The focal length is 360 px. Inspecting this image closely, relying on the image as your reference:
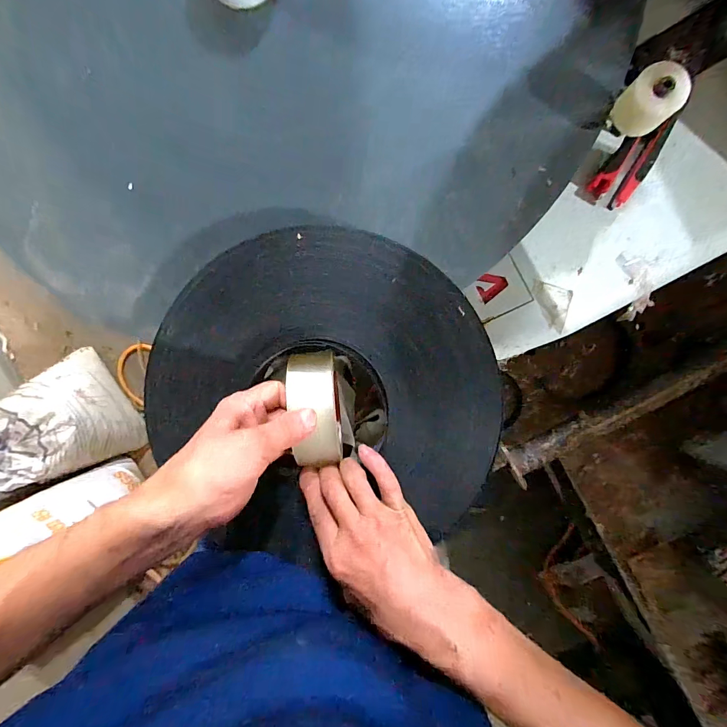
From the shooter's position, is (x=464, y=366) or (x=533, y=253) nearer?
(x=464, y=366)

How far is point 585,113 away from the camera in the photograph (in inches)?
12.96

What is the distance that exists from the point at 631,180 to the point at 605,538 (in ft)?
2.151

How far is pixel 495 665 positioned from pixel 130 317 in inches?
17.41

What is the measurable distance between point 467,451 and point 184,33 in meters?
0.491

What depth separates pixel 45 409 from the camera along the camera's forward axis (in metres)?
1.130

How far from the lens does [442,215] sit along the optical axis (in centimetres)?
35.1

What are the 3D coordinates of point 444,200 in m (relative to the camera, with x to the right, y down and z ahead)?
(0.078, -0.157, 0.351)

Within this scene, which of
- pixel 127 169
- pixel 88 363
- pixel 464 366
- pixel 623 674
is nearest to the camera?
pixel 464 366

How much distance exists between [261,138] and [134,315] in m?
0.223

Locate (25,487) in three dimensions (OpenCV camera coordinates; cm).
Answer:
(-106.5, 39.0, 114.5)

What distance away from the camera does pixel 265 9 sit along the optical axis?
1.140 ft

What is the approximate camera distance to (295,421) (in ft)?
0.956

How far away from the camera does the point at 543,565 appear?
4.158 feet

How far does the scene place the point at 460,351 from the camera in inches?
12.91

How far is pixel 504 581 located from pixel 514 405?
1.103m

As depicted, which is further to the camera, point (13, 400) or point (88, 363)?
point (88, 363)

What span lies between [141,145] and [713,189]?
1.898 feet

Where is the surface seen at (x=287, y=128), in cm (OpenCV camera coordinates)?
(-7.6, -23.2, 35.9)

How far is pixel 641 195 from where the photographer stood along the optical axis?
1.209 feet

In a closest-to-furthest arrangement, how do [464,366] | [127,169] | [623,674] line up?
[464,366]
[127,169]
[623,674]

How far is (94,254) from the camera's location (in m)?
0.381

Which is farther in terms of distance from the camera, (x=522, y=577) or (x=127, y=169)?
(x=522, y=577)
